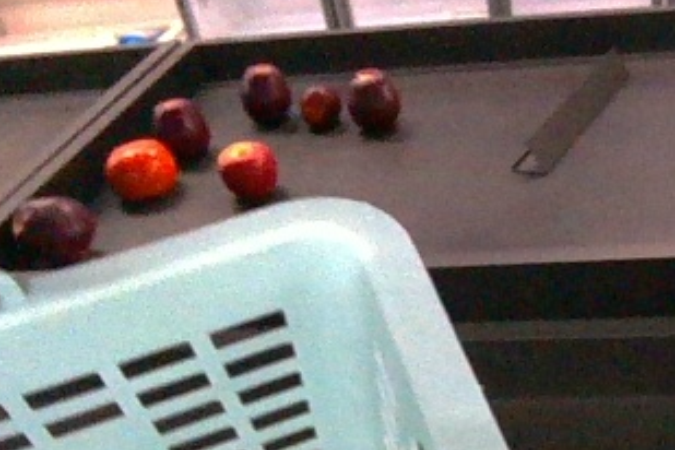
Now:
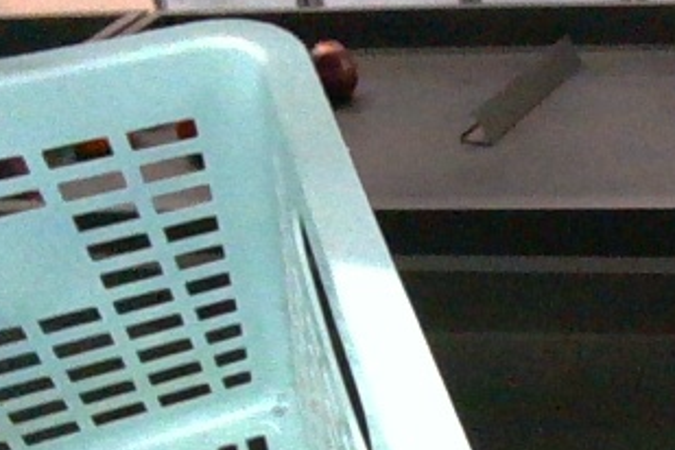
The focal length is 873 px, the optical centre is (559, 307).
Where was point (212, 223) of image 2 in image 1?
[303, 407]
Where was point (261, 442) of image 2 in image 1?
out of view
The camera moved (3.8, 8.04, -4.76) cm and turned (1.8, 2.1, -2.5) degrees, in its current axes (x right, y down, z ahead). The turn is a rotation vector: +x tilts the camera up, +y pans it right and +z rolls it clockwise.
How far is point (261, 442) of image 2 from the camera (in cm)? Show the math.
Same point in image 1: out of view, so can't triangulate
Depth by eye: about 41.5 cm
